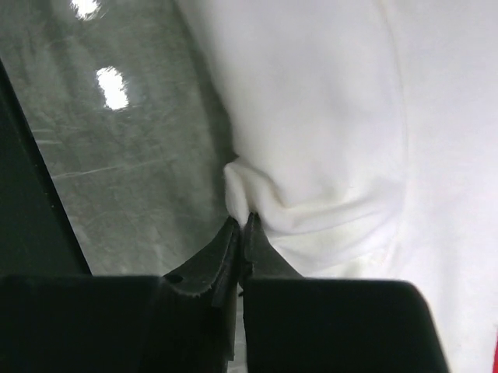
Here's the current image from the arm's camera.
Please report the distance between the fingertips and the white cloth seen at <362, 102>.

From the fingertips, the distance to the white cloth seen at <362, 102> comes to 3.4in.

